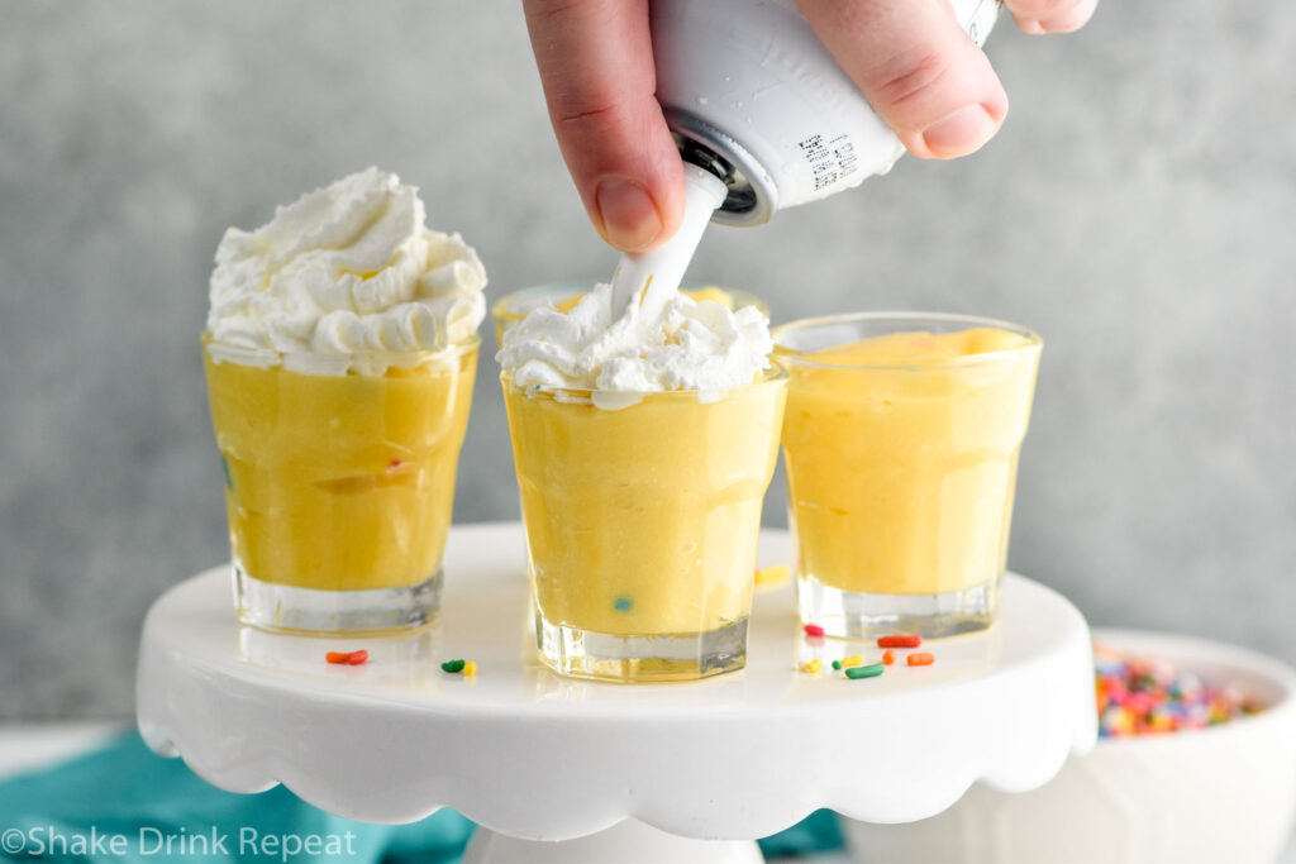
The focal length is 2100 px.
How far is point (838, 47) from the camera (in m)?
0.366
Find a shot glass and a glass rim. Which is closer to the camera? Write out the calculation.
Shot glass: pixel (904, 466), depth ≈ 41.2 cm
Glass rim: pixel (647, 394), depth ≈ 36.6 cm
Comparison: 36.6 < 41.2
Closer to the camera: glass rim
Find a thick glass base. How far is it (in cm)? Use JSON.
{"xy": [642, 652], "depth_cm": 38.3}
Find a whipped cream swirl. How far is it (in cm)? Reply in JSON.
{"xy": [342, 282], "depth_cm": 41.2}
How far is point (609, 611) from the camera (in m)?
0.381
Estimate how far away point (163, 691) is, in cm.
40.2
